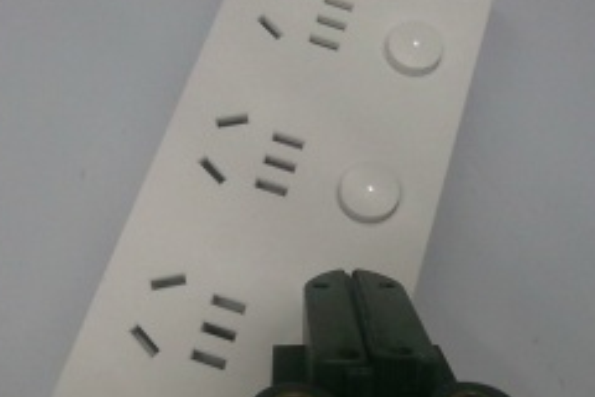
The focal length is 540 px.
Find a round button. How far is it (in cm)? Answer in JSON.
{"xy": [412, 40], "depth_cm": 14.2}
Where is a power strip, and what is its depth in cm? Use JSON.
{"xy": [291, 189], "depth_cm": 13.1}
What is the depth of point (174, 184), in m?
0.130
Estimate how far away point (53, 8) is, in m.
0.173
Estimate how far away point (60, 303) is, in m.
0.149
